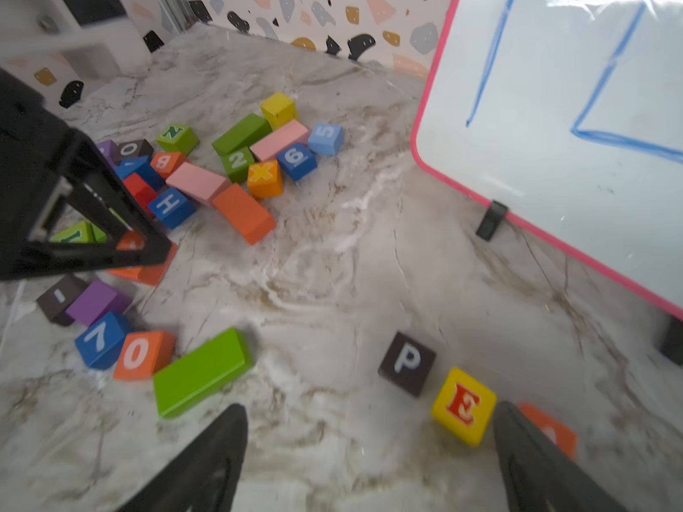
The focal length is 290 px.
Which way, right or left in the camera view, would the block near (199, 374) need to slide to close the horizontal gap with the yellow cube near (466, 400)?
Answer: Right.
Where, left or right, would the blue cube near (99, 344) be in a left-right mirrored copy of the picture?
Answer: Right.
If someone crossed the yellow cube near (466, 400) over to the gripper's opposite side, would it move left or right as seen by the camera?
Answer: Left.
